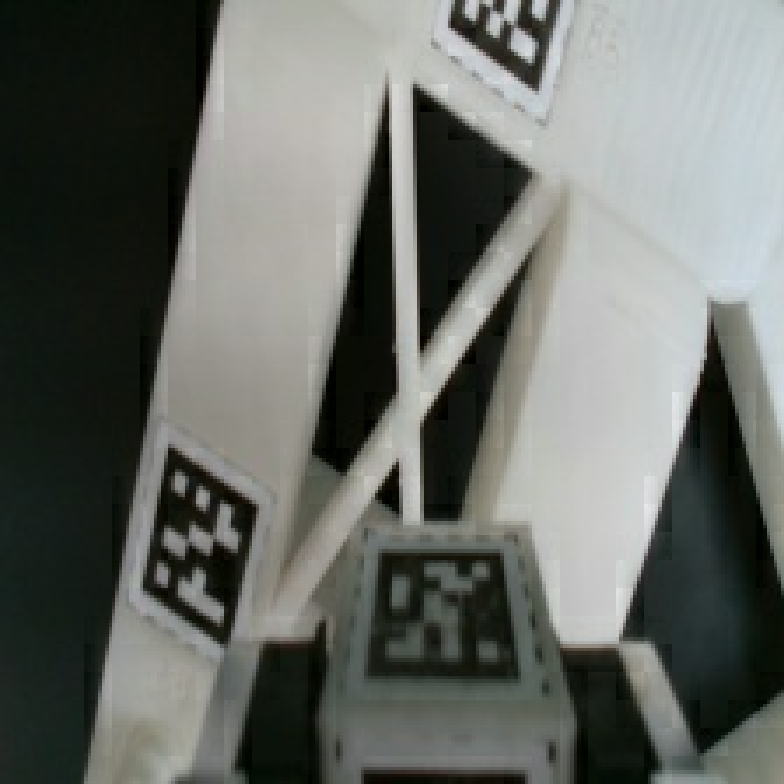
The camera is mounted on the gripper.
[request] how wide would u say the black-and-white square tag seen at (204,519) is
Measure in centimeters. No need to be exact.
[reply] 3 cm.
